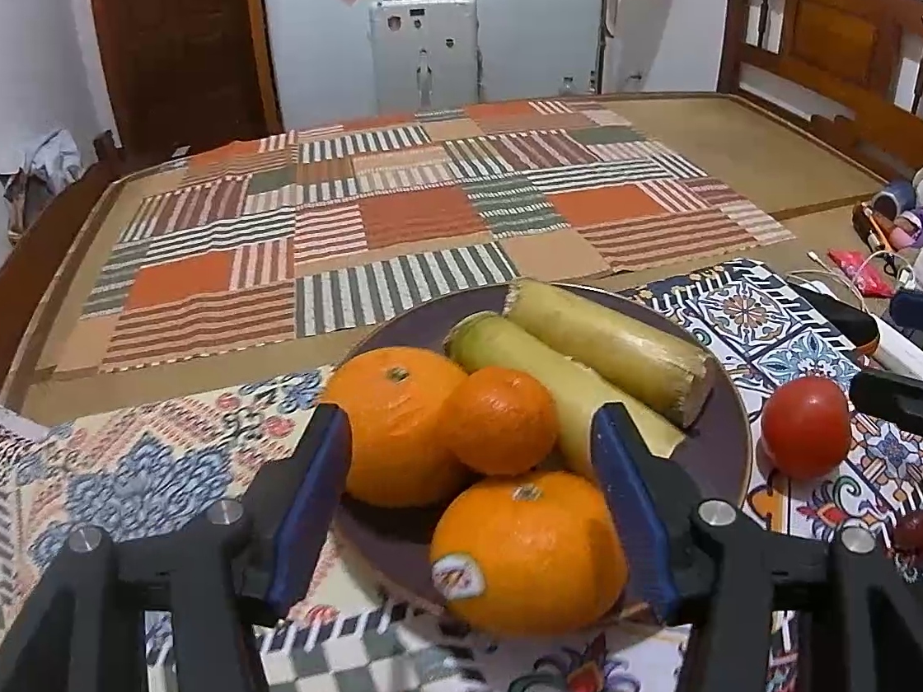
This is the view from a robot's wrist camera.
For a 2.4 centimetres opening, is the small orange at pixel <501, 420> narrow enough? no
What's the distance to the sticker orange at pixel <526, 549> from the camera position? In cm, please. About 12.5 centimetres.
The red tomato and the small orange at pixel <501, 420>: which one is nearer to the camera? The closer one is the small orange.
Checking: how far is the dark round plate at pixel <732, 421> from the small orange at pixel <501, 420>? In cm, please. approx 12.2 centimetres
